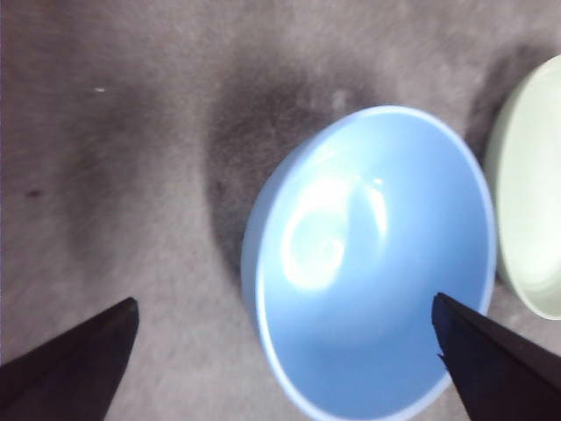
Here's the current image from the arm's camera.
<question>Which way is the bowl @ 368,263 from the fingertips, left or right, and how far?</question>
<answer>4.5 centimeters to the right.</answer>
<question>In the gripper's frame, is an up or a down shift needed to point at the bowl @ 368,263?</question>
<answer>Move the gripper down.</answer>
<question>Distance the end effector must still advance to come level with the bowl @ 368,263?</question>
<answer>Close to 9.7 centimeters.</answer>
